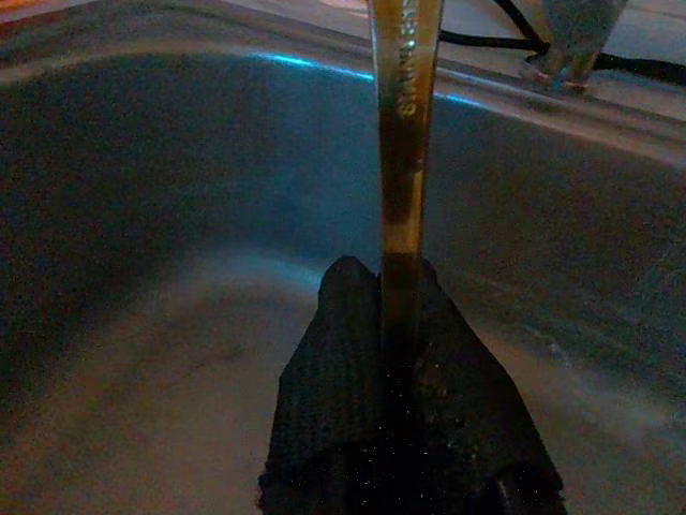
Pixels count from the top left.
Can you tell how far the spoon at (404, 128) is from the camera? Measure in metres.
0.06 m

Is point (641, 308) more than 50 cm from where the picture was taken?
no

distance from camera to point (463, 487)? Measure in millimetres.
54 mm

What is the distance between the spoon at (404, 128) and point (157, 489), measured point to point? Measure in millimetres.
245 mm

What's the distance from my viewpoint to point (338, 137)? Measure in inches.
10 in

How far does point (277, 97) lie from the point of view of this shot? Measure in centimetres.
25 cm

